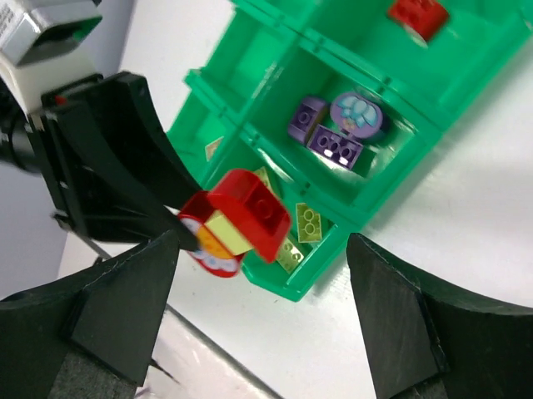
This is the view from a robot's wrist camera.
In 3D, how far are the fingertips from the red lego seen at (416, 12)?

about 32.4 cm

The tray seen at (366, 75), left of the hand or right of it?

right

How far ahead of the fingertips is the tray seen at (366, 75), measured along the gripper's pointing direction?

about 20.3 cm

